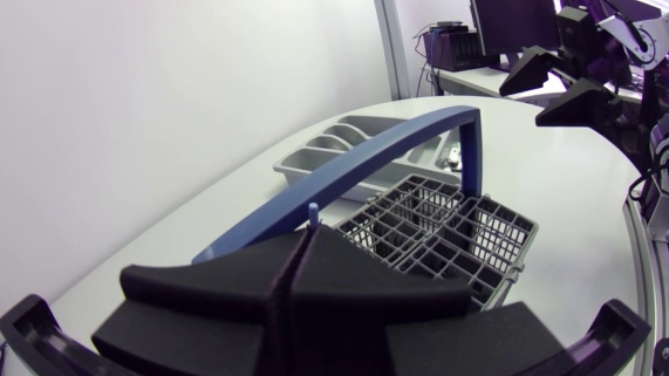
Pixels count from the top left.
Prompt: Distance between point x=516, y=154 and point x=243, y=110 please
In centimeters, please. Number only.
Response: 69.2

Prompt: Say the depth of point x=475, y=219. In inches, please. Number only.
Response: 7.9

